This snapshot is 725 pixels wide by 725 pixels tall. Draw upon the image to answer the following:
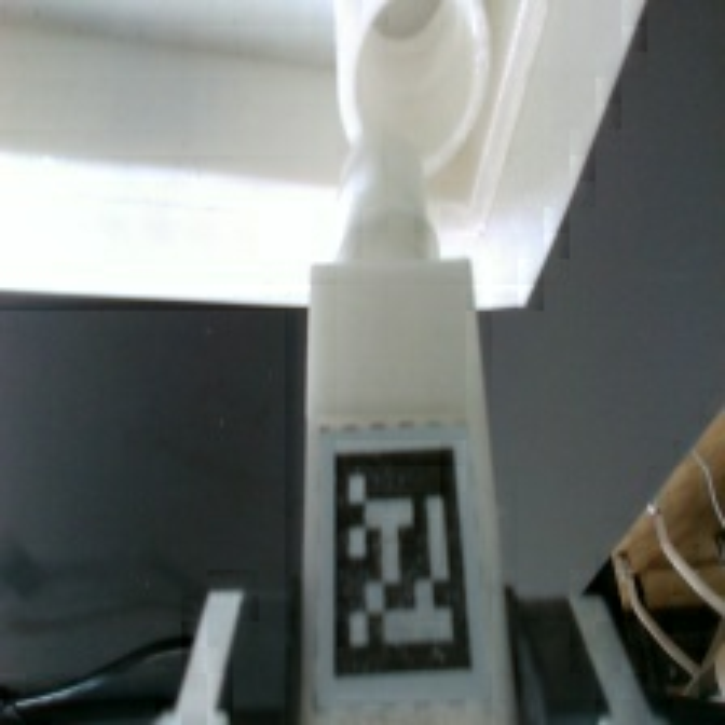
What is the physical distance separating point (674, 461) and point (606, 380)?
0.257 ft

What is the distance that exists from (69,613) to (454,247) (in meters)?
0.275

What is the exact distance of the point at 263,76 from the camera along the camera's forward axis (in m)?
0.134

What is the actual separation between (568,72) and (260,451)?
0.535 feet

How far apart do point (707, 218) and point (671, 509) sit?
2297 millimetres

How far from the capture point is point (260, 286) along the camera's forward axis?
139 millimetres

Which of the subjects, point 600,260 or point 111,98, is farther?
point 600,260

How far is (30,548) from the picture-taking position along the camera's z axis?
258 mm

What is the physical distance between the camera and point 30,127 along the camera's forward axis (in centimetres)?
11.5

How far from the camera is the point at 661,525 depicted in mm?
2182

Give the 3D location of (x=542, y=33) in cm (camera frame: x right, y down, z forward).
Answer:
(3.7, -3.9, 10.9)

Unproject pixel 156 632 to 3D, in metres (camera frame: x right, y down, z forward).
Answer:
(-0.134, 0.099, 0.326)

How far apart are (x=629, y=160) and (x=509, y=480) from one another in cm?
12.5

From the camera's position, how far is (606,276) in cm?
19.7

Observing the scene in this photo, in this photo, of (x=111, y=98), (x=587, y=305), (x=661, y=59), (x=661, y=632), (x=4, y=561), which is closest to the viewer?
(x=111, y=98)

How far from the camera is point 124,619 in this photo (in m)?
0.310

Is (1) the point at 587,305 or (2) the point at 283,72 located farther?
(1) the point at 587,305

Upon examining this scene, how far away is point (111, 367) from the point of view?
19.6 cm

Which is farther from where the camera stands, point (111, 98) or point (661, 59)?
point (661, 59)

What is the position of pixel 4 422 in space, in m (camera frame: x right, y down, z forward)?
(-0.146, 0.015, 0.206)

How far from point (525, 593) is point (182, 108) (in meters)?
0.304

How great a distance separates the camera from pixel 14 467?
0.222 metres

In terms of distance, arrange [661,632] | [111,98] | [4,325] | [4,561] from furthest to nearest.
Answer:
1. [661,632]
2. [4,561]
3. [4,325]
4. [111,98]
